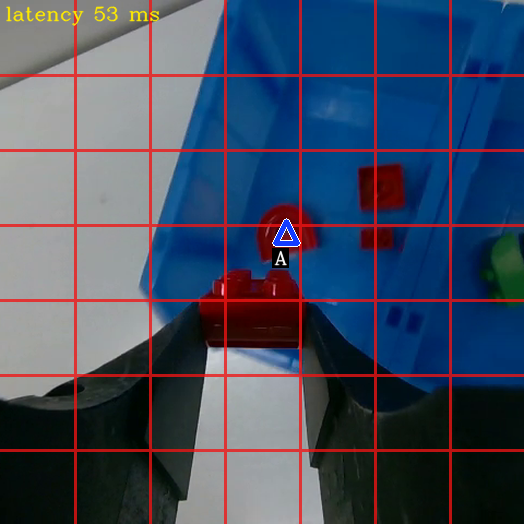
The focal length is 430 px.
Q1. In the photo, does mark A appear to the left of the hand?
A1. no

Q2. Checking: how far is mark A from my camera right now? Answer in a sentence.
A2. Mark A is at a depth of 0.336 m.

